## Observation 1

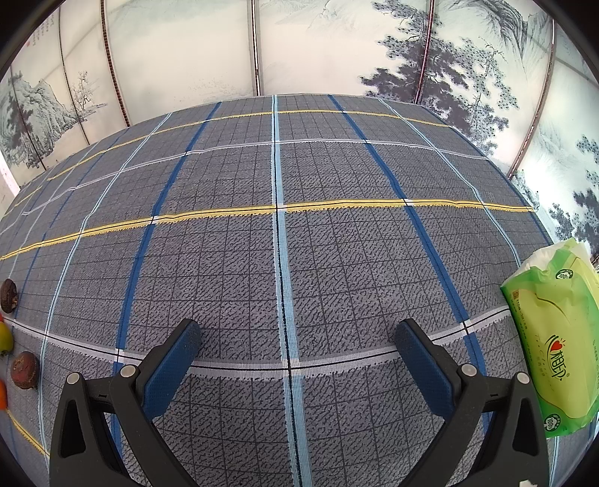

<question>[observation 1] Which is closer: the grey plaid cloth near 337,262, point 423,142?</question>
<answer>The grey plaid cloth near 337,262</answer>
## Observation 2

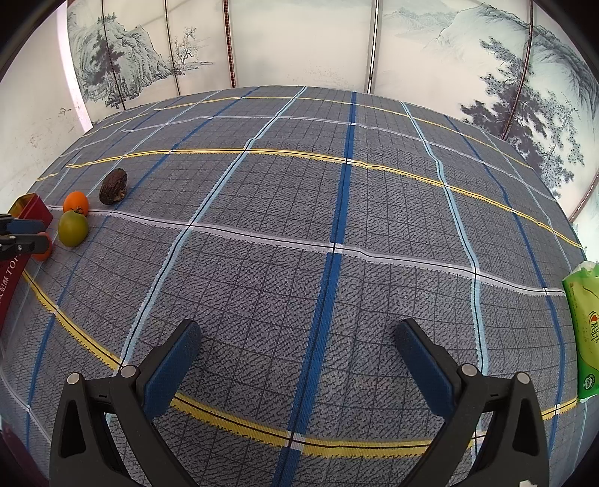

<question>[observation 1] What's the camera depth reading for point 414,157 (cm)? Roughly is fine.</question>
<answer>22 centimeters</answer>
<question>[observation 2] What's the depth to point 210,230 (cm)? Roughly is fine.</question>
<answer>15 centimeters</answer>
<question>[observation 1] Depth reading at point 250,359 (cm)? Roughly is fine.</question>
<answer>10 centimeters</answer>
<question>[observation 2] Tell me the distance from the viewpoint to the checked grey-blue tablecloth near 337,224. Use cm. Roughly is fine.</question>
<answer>16 centimeters</answer>
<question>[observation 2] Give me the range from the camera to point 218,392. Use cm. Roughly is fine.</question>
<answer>9 centimeters</answer>
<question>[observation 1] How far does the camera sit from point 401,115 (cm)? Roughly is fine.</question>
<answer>31 centimeters</answer>
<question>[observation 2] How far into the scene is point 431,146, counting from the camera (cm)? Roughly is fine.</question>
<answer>24 centimeters</answer>
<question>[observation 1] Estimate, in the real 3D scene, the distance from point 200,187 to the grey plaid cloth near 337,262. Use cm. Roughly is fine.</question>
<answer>13 centimeters</answer>
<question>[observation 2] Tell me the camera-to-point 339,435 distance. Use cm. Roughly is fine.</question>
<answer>8 centimeters</answer>
